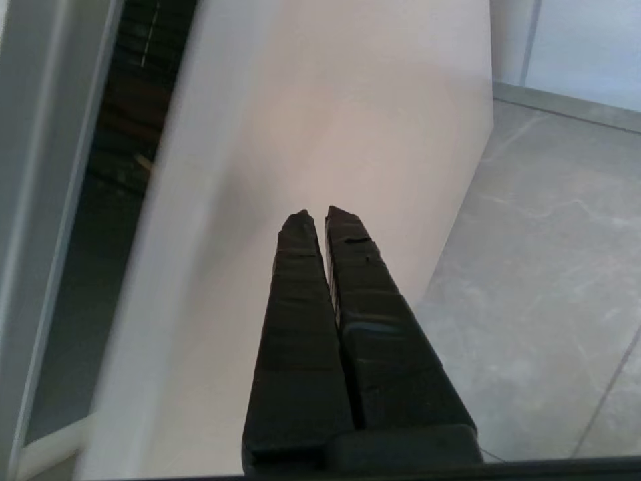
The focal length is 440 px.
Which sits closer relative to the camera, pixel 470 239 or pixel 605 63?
pixel 605 63

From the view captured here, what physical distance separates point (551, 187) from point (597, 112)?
13.0cm

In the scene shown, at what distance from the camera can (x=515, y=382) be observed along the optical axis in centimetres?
78.8

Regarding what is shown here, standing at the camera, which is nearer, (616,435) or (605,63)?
(605,63)

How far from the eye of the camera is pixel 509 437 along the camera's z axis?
2.619 feet

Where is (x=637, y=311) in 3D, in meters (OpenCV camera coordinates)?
(0.501, 0.113, 0.719)

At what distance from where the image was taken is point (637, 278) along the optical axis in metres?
0.717

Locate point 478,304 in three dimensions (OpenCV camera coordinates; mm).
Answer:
(282, 115, 800)

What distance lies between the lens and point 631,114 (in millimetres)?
704

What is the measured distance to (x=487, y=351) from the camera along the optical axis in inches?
31.52

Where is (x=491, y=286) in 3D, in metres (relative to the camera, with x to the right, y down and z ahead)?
(0.301, 0.081, 0.790)

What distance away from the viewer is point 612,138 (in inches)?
28.13

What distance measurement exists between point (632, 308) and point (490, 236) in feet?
0.781

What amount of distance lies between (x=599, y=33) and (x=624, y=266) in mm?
416

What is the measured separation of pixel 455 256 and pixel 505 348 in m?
0.183

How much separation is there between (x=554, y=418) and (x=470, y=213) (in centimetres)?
38.2

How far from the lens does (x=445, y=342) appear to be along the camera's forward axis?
822mm

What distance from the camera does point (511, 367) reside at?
789 mm

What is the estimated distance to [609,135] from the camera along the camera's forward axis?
71.6 cm

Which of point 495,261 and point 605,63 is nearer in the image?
point 605,63

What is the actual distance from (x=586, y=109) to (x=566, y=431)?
0.538 m
